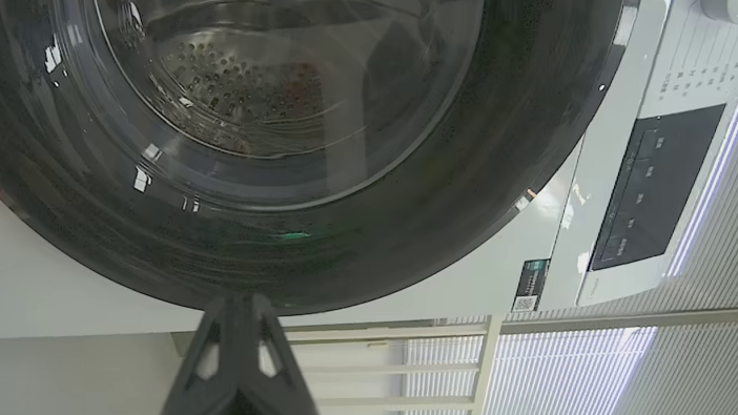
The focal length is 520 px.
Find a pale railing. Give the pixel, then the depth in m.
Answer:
(475, 398), 2.170 m

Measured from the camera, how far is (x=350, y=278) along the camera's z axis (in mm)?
447

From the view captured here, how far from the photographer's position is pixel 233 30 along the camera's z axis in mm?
408

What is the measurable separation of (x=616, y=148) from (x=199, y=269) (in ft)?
1.181

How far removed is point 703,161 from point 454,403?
1.850m

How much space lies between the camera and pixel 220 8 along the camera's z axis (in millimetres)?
399

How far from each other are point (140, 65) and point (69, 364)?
0.737 metres

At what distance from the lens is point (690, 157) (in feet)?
1.619

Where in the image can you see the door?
(3, 115)

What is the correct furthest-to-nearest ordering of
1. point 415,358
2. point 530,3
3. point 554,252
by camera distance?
1. point 415,358
2. point 554,252
3. point 530,3

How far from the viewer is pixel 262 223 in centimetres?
43.0

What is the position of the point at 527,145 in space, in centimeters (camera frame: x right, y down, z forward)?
(11.2, -4.4, 40.8)

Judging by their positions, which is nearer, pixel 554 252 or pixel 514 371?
pixel 554 252

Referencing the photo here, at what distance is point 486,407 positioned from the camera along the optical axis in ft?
7.345

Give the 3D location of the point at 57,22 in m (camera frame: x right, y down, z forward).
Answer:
(-0.235, -0.143, 0.355)

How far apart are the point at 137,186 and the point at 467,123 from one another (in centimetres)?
26.6

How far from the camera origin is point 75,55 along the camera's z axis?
0.373 m

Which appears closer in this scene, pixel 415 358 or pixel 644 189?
pixel 644 189

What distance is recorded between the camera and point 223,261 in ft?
1.414
